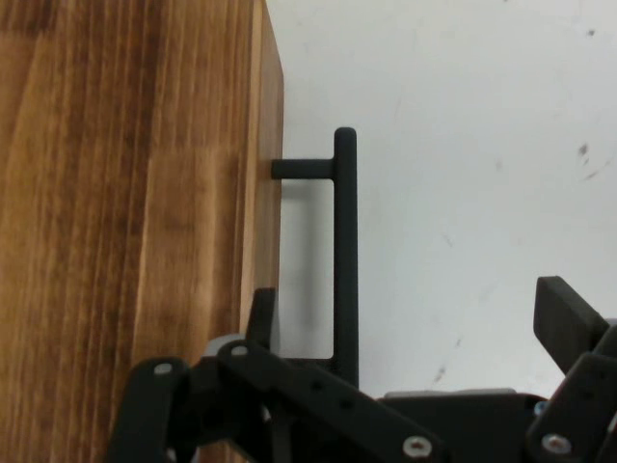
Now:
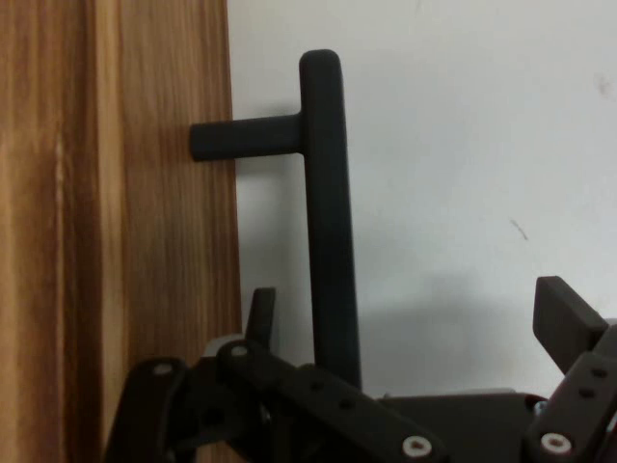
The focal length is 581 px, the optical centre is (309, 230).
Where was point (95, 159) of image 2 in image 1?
[250, 163]
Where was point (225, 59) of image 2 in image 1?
[280, 128]
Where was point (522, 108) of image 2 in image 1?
[451, 174]
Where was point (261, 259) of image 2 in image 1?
[291, 249]
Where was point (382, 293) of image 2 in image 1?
[364, 274]
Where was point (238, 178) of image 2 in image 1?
[282, 196]
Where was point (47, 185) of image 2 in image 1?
[233, 171]
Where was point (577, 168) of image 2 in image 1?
[480, 210]
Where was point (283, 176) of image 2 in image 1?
[309, 197]
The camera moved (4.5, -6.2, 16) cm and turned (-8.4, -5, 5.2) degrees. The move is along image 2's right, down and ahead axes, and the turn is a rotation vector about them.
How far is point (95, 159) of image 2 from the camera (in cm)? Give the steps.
In image 1: (250, 163)
Lens distortion: small
Without the rotation = (250, 163) rotated by (8.4, 5, -5.2) degrees = (290, 79)
Shift in x = 290 - 95 = 195 px
Pixels from centre = 290 - 309 = -19 px
Depth = (focal length * move right - pixels from centre * move ahead) / shift = (581 * 4.5 - (-19) * 16) / 195 = (2614.5 - (-304)) / 195 = 2918.5 / 195 = 15.0 cm
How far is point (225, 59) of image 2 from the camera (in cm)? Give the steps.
In image 1: (280, 128)
Lens distortion: small
Without the rotation = (280, 128) rotated by (8.4, 5, -5.2) degrees = (317, 38)
Shift in x = 317 - 225 = 92 px
Pixels from centre = 317 - 309 = 8 px
Depth = (focal length * move right - pixels from centre * move ahead) / shift = (581 * 4.5 - 8 * 16) / 92 = (2614.5 - 128) / 92 = 2486.5 / 92 = 27.0 cm
